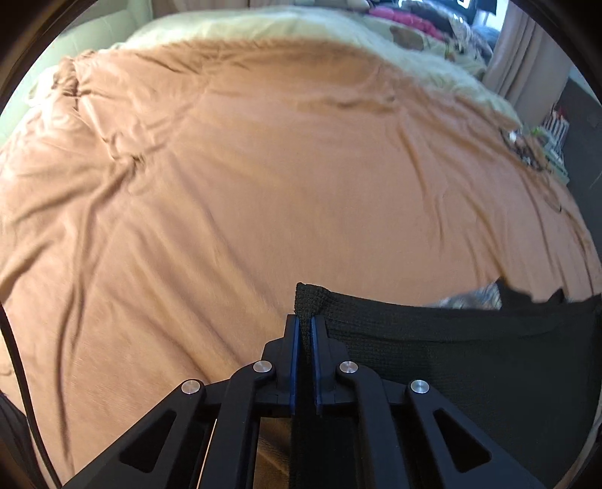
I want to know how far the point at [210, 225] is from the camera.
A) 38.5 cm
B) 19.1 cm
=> B)
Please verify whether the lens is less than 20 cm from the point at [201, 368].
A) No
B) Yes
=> B)
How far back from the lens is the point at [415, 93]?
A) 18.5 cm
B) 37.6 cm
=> B)
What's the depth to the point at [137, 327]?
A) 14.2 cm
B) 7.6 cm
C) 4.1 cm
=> A)
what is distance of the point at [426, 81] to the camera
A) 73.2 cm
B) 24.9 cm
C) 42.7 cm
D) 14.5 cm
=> C)
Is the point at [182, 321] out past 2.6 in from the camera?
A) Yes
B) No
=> A)
